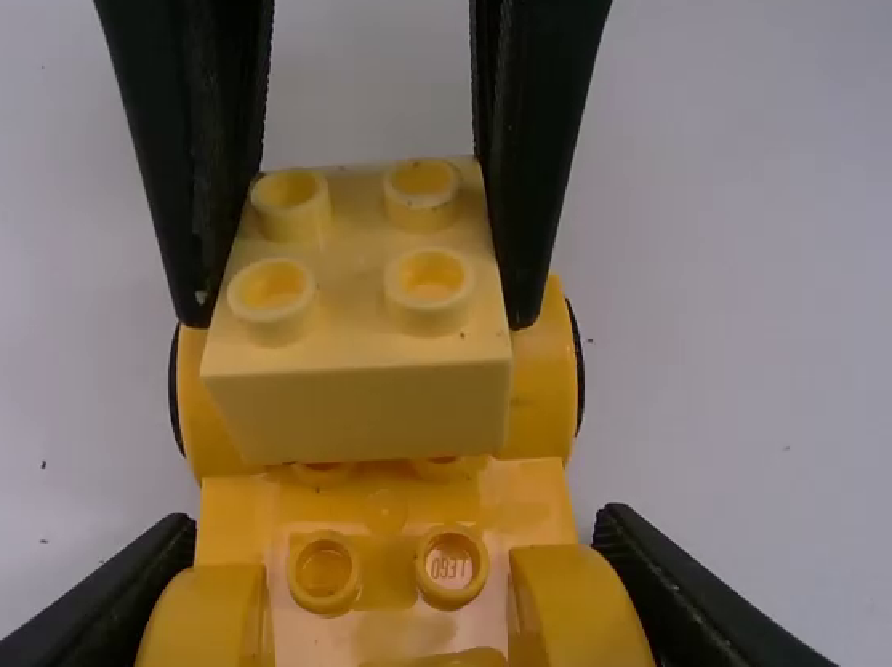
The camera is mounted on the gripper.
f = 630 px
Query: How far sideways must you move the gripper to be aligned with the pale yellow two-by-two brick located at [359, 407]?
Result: 0.4 centimeters left
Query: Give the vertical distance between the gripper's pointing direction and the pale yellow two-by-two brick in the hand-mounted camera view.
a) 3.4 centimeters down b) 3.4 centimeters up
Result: b) 3.4 centimeters up
